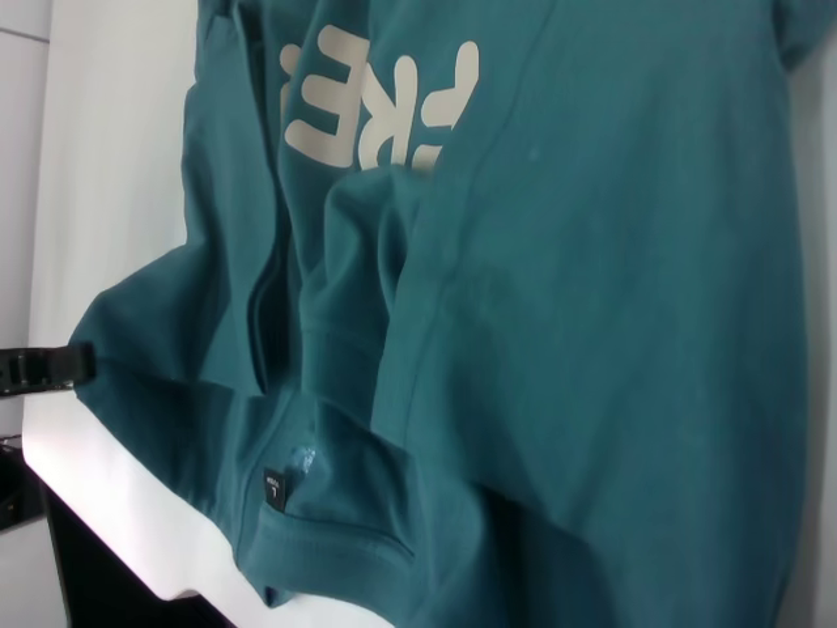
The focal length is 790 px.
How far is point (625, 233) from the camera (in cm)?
21.4
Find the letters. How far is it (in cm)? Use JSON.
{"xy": [379, 104], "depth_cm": 31.9}
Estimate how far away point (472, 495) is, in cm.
24.3
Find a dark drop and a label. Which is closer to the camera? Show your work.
Dark drop: at (117, 602), depth ≈ 67.3 cm
Label: at (273, 489), depth ≈ 31.1 cm
Compare the depths: 31.1 < 67.3
Answer: label
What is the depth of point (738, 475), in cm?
19.2
